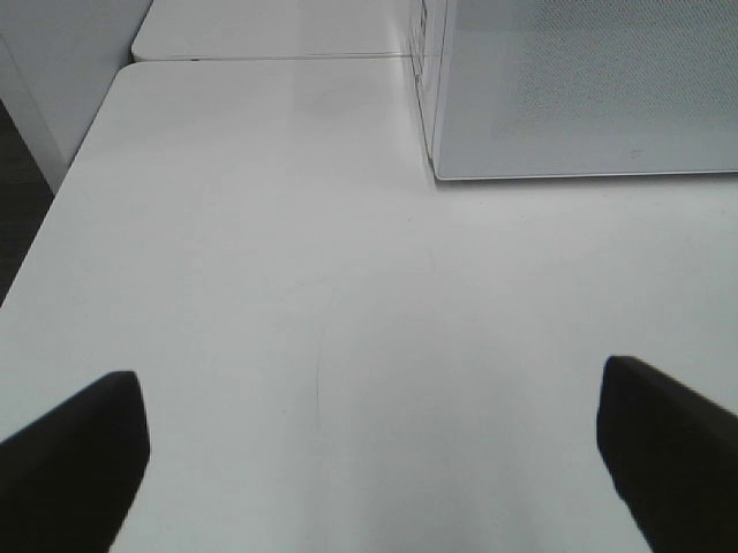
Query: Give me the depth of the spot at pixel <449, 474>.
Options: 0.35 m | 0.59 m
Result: 0.35 m
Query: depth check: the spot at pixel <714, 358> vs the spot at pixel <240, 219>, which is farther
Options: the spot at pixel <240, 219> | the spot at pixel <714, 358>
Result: the spot at pixel <240, 219>
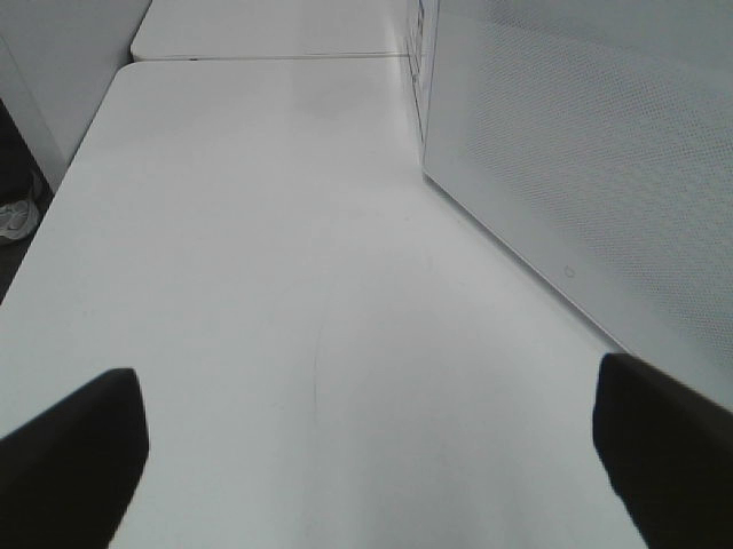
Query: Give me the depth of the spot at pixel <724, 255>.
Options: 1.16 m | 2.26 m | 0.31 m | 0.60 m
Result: 0.31 m
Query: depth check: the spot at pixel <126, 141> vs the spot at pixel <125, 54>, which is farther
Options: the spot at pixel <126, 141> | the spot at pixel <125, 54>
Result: the spot at pixel <125, 54>
